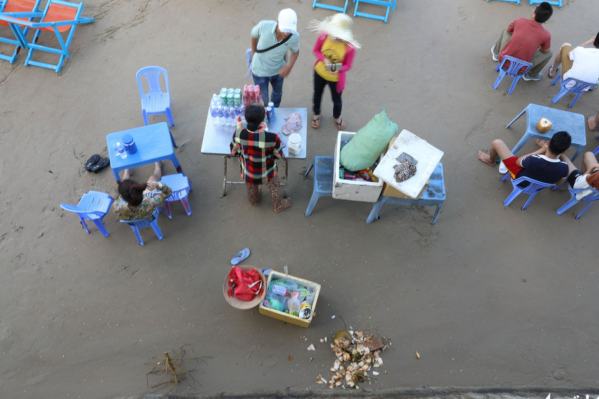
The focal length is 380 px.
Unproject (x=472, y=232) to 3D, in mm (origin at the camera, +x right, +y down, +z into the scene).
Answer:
(2347, 445, 5141)

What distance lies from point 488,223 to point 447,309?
1.44 metres

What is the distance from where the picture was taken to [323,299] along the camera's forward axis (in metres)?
4.60

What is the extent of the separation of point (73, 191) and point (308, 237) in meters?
3.38

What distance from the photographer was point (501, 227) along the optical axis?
17.1ft

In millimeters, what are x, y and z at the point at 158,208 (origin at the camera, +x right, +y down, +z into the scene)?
(-1700, 112, 4520)

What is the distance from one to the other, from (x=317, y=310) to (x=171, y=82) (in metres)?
4.56

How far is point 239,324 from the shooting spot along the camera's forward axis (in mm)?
4446

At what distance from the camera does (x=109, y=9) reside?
743 cm

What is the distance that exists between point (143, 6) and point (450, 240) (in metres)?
7.19

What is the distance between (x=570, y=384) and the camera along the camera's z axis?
13.7ft

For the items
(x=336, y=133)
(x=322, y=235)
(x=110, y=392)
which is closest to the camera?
(x=110, y=392)

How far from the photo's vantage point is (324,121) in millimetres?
6073

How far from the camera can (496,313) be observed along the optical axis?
460 centimetres

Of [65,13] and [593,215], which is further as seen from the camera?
[65,13]

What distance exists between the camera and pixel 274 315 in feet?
14.2

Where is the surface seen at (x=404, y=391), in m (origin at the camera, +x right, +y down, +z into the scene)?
(1.12, 2.06, 4.05)

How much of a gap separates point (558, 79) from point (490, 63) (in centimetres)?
113

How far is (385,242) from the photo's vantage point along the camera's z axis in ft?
16.5

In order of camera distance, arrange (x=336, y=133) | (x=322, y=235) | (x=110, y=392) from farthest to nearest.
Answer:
(x=336, y=133), (x=322, y=235), (x=110, y=392)

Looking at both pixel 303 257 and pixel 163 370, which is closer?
pixel 163 370

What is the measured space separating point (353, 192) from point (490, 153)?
8.22 feet

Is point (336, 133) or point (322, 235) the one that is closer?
point (322, 235)
